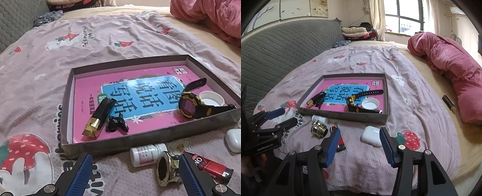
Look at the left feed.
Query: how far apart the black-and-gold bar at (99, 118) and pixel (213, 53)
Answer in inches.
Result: 17.0
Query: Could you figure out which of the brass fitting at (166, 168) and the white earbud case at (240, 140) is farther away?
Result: white earbud case
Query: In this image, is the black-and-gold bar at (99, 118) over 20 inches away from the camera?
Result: No.
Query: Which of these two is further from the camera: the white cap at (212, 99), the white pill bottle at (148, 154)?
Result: white cap
